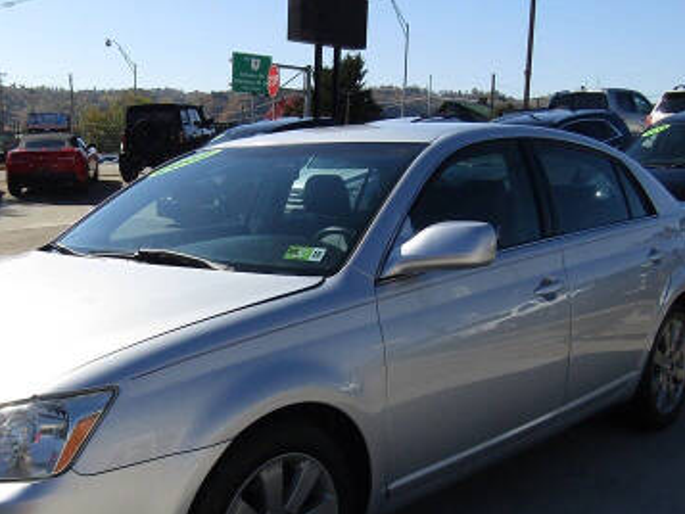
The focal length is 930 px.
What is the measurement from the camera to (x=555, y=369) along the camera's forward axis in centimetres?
394

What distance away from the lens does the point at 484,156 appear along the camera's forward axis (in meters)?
3.93

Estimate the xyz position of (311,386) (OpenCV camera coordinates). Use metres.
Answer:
(-0.09, 0.39, 2.77)

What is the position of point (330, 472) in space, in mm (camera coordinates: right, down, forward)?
(-35, 679, 2902)

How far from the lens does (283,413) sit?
9.01 ft

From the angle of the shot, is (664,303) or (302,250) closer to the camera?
(302,250)

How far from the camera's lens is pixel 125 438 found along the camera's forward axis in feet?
7.62

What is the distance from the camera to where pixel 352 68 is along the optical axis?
63.4 meters

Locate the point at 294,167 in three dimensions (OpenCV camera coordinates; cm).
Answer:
(-20, -36, 379)

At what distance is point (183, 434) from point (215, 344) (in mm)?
290

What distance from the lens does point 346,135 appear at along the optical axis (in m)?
4.00

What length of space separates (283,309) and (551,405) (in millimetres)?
1609

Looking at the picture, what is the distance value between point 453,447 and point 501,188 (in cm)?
115

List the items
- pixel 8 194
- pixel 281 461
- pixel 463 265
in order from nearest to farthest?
pixel 281 461, pixel 463 265, pixel 8 194

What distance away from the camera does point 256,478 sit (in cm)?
266

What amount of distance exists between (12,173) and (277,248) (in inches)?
800

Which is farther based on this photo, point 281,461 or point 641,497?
point 641,497

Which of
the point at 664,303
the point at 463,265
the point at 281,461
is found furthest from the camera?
the point at 664,303

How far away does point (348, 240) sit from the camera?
328 centimetres

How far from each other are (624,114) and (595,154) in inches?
858

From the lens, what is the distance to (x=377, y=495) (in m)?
3.12

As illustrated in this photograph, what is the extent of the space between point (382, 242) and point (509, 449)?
1090 mm
